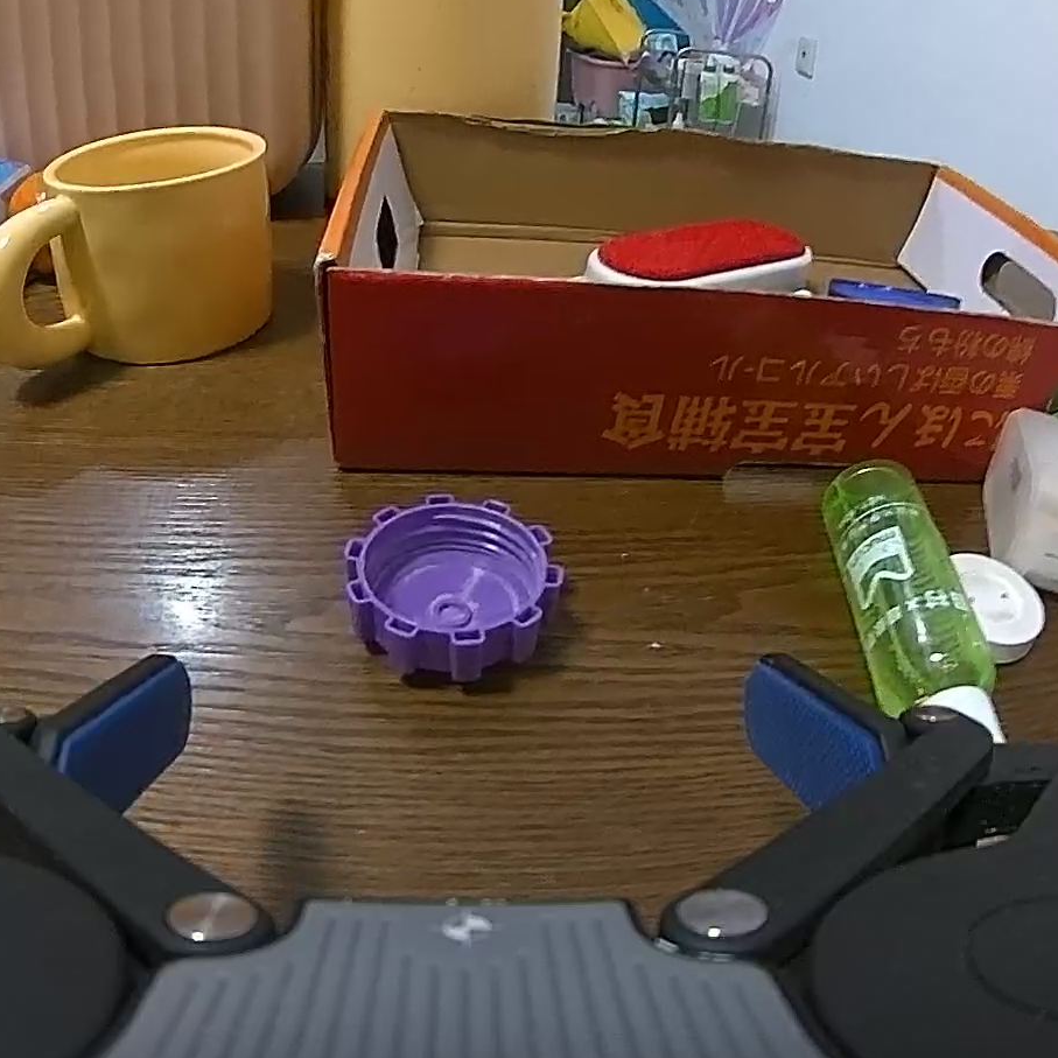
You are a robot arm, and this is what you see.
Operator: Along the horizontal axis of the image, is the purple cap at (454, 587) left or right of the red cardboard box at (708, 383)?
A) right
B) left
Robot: B
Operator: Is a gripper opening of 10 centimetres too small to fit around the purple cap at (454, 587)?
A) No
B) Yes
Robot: A
